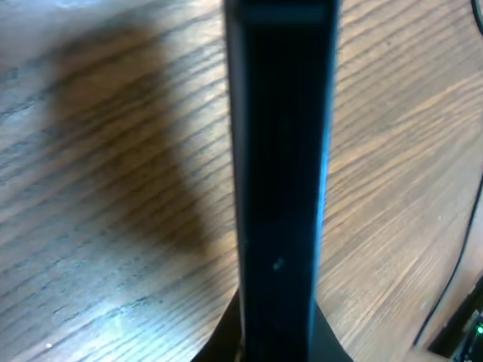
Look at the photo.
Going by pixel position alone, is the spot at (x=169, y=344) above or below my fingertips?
Below.

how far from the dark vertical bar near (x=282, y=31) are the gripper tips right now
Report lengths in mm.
Approx. 76mm.

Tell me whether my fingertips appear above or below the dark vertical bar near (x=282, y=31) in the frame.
Below.

